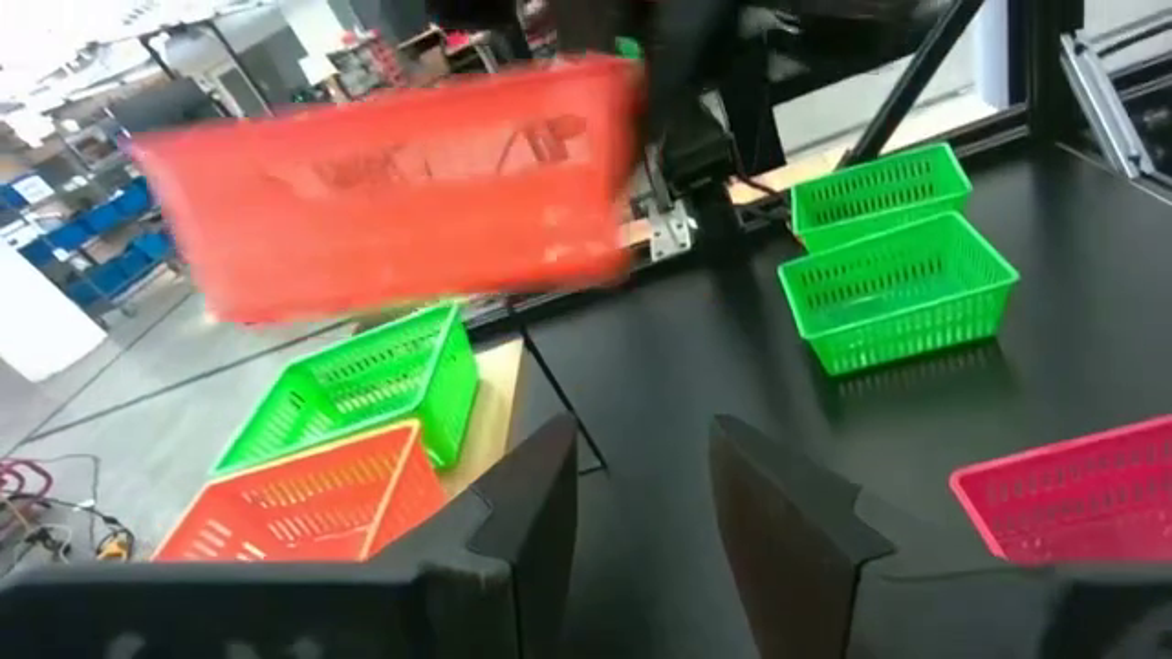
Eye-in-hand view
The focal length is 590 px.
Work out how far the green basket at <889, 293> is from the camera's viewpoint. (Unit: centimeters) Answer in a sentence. Along the camera's viewing axis, the green basket at <889, 293> is 54.0cm out.
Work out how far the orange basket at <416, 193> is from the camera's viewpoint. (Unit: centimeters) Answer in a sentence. Along the camera's viewing axis, the orange basket at <416, 193> is 16.5cm out.
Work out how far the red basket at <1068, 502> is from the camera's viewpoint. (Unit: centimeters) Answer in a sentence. Along the camera's viewing axis, the red basket at <1068, 502> is 32.4cm out.
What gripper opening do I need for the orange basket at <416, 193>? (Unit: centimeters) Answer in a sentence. The orange basket at <416, 193> has a width of 5.6cm.
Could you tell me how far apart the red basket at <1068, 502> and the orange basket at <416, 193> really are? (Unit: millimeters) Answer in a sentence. A straight line from the red basket at <1068, 502> to the orange basket at <416, 193> would be 375mm long.
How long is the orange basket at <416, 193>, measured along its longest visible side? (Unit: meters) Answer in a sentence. Along its longest axis, the orange basket at <416, 193> measures 0.129m.
